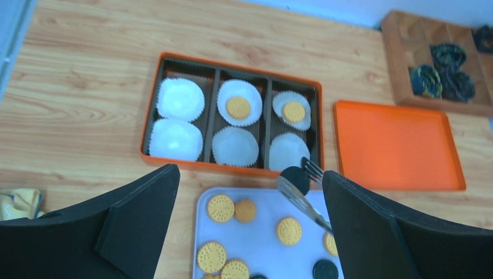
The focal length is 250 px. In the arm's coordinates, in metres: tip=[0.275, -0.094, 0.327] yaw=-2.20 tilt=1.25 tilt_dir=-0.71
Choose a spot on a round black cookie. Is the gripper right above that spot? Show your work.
Round black cookie: pixel (295, 178)
Where the gripper would land: (208, 214)
Offset right in the image ≈ 0.110 m
Offset up in the image ≈ 0.046 m
Image right, in the arm's axes = (cos(yaw), sin(yaw)) = (cos(-2.20), sin(-2.20)) = (-0.589, -0.808)
Image up, in the arm's axes = (-sin(yaw), cos(yaw)) = (0.808, -0.589)
Move = offset right × image right + offset up × image up = 0.110 × (-0.589, -0.808) + 0.046 × (0.808, -0.589) = (-0.028, -0.116) m
Target = tip + move = (0.275, -0.094) + (-0.028, -0.116) = (0.247, -0.210) m
Distance to move = √((-0.028)² + (-0.116)²) = 0.119 m
Lined up (within 0.02 m)? 0.119 ≥ 0.02, so no
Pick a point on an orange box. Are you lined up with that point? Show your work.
Orange box: pixel (232, 167)
Where the gripper would land: (208, 214)
Offset right in the image ≈ 0.032 m
Offset up in the image ≈ 0.074 m
Image right, in the arm's axes = (cos(yaw), sin(yaw)) = (cos(-2.20), sin(-2.20)) = (-0.589, -0.808)
Image up, in the arm's axes = (-sin(yaw), cos(yaw)) = (0.808, -0.589)
Move = offset right × image right + offset up × image up = 0.032 × (-0.589, -0.808) + 0.074 × (0.808, -0.589) = (0.041, -0.069) m
Target = tip + move = (0.275, -0.094) + (0.041, -0.069) = (0.316, -0.163) m
Distance to move = √(0.041² + (-0.069)²) = 0.080 m
Lined up (within 0.02 m)? 0.080 ≥ 0.02, so no
